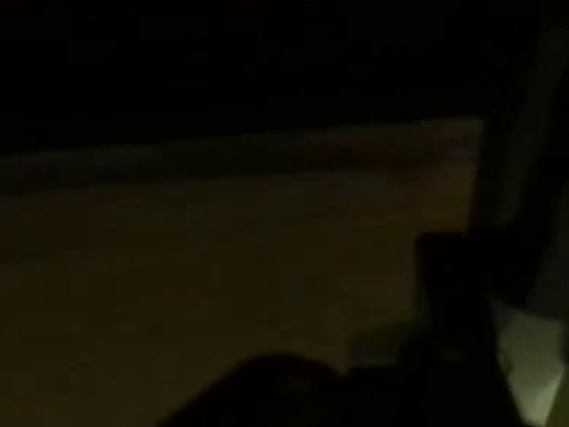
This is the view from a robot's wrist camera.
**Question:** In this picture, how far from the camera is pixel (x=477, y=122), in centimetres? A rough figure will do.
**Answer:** 20 cm

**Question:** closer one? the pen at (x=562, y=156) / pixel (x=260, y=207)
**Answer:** The pen at (x=562, y=156)

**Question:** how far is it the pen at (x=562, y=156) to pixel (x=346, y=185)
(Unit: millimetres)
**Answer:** 75 mm

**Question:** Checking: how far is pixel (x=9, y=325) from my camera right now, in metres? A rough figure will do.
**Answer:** 0.23 m

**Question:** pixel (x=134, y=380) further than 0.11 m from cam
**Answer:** Yes

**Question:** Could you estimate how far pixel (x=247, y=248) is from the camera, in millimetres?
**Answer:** 220 mm

